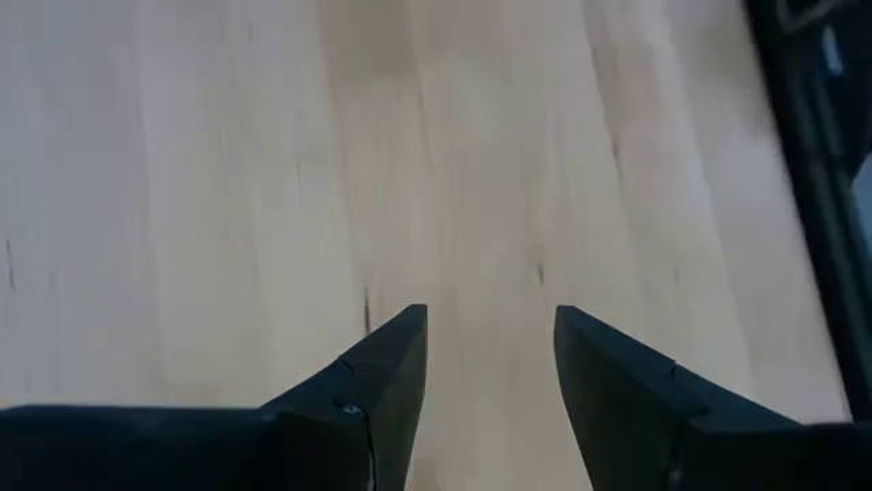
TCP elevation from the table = 10.8 cm.
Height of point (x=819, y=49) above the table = 2.1 cm.
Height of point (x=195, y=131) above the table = 0.0 cm.
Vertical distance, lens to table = 21.8 cm.
